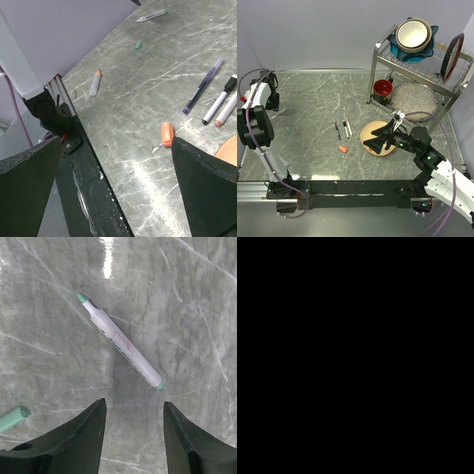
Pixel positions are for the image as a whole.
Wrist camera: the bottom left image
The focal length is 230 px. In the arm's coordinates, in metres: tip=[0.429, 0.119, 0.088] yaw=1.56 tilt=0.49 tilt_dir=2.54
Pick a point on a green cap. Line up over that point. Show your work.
Green cap: at (10, 419)
Spot straight below the gripper: (115, 361)
Gap right in the picture ≈ -0.100 m
Gap up in the picture ≈ -0.045 m
Picture right, in the arm's axes = (cos(yaw), sin(yaw)) = (cos(1.56), sin(1.56)) = (0.011, 1.000)
Picture up, in the arm's axes = (-sin(yaw), cos(yaw)) = (-1.000, 0.011)
Move = gap right · picture right + gap up · picture up = -0.100 · (0.011, 1.000) + (-0.045) · (-1.000, 0.011) = (0.044, -0.100) m
Target = tip + move = (0.429, 0.119) + (0.044, -0.100) = (0.473, 0.019) m
Distance to move = √(0.044² + (-0.100)²) = 0.109 m
Lined up before the move (within 0.02 m)? 0.109 ≥ 0.02, so no
